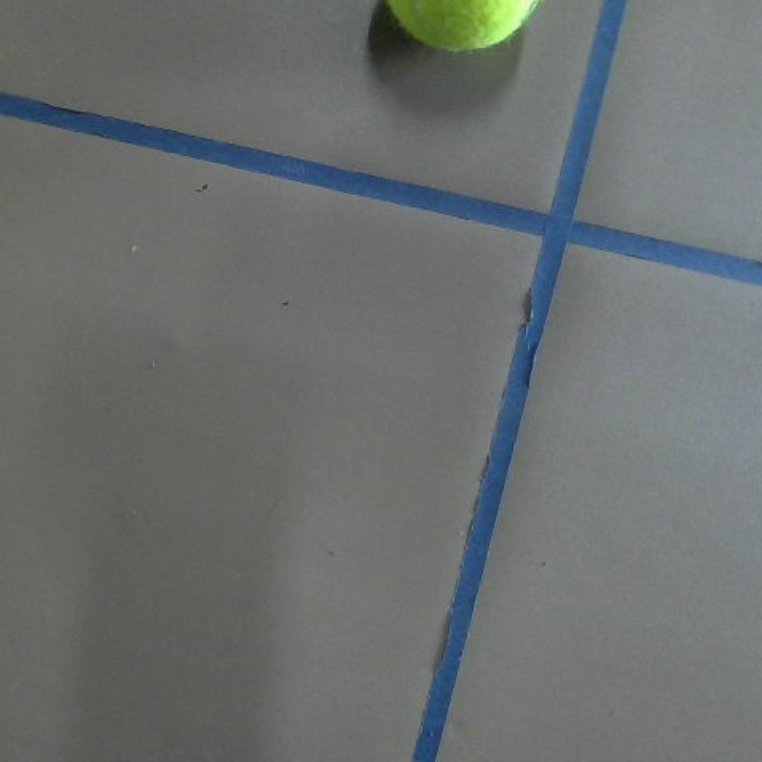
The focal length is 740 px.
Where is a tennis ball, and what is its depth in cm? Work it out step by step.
Pixel: (442, 21)
Edge pixels: (400, 23), (522, 23)
Span in pixels = 522 - 400 = 122 px
Real span ≈ 4.8 cm
Distance from the camera = focal length · real span / span in pixels = 740 · 4.8 / 122 = 29.1 cm
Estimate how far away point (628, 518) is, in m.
0.327
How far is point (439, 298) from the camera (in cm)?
33.1
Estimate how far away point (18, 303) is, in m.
0.343
